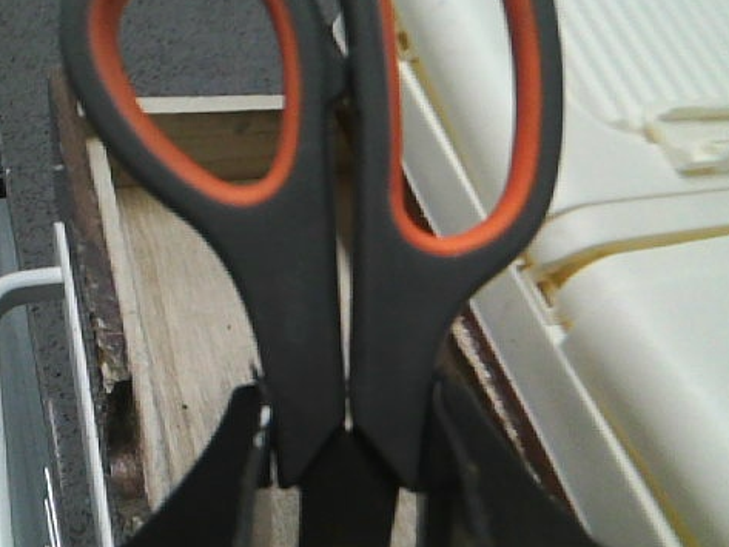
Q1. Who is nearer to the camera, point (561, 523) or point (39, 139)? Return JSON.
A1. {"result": "point (561, 523)"}

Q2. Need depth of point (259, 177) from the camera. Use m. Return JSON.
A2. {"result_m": 0.340}

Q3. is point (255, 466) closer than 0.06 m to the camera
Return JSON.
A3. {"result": false}

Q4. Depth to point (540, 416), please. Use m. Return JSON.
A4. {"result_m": 0.219}

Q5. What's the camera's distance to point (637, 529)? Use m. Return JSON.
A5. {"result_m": 0.192}

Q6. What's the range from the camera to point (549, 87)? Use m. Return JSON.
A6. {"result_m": 0.108}

